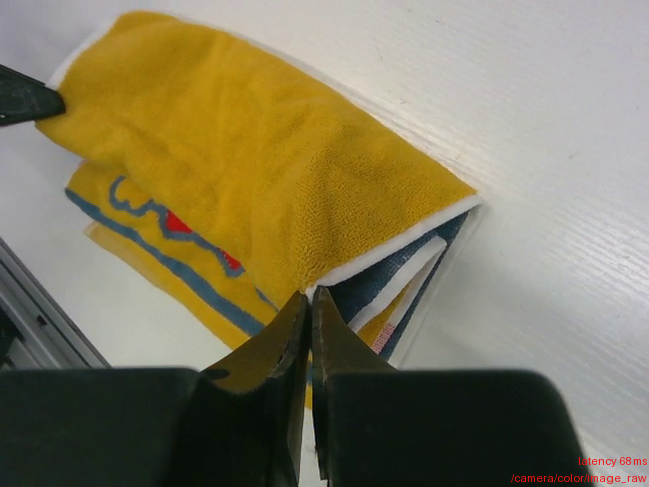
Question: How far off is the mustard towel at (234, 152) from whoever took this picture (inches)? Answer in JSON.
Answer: {"answer_in": 8.3}

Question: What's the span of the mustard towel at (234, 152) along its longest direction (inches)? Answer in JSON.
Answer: {"answer_in": 10.1}

